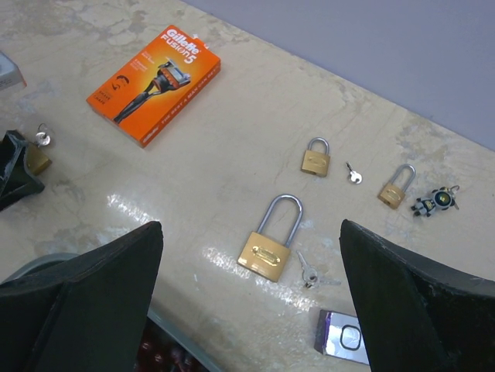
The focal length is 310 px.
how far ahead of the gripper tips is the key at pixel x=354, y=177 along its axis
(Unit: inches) ~8.4 in
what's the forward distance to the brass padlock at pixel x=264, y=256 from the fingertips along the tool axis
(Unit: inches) ~4.0 in
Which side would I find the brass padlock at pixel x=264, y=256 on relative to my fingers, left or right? right
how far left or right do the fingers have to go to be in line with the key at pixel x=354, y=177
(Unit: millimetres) right 146 mm
